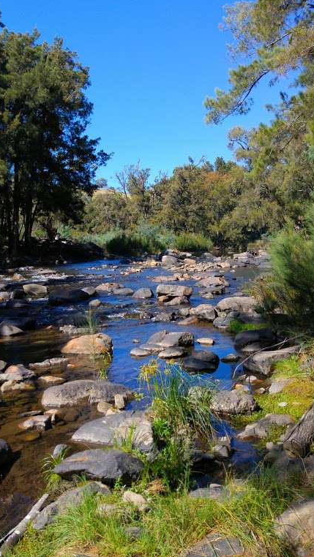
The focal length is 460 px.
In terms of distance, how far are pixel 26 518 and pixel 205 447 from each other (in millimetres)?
2018

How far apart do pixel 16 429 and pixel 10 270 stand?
21.3 meters

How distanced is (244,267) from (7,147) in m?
14.9

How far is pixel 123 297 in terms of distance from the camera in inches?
634

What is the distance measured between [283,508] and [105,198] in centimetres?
6092

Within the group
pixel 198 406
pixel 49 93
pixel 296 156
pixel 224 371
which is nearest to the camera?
pixel 198 406

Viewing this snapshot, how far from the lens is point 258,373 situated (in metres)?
7.16

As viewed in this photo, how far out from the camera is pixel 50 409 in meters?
6.01

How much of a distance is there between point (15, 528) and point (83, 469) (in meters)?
0.72

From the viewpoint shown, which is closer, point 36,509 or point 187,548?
point 187,548

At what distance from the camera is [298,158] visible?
1700 centimetres

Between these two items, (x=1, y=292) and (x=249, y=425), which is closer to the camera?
(x=249, y=425)

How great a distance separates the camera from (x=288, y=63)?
8.81 metres

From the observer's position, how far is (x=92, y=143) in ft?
106

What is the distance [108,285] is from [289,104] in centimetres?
995

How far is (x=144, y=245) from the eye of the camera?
3764cm

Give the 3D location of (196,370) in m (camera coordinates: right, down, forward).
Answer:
(0.63, 1.47, 7.37)

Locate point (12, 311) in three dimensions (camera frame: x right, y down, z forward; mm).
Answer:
(-4175, 962, 13333)

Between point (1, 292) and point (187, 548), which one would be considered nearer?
point (187, 548)

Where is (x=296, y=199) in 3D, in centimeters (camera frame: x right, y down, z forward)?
(923, -520, 3038)

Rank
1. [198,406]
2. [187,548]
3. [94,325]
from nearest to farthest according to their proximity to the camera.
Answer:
[187,548] < [198,406] < [94,325]

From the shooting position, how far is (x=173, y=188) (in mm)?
48592

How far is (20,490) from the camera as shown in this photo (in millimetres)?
4064
